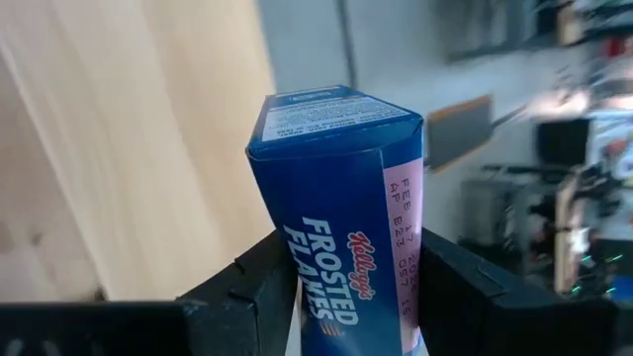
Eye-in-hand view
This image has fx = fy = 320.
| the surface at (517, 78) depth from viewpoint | 152.9 inches |
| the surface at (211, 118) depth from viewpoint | 11.3 inches |
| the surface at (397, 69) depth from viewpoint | 88.2 inches |
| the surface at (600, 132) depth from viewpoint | 143.3 inches |
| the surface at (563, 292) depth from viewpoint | 113.4 inches |
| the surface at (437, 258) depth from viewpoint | 3.0 inches |
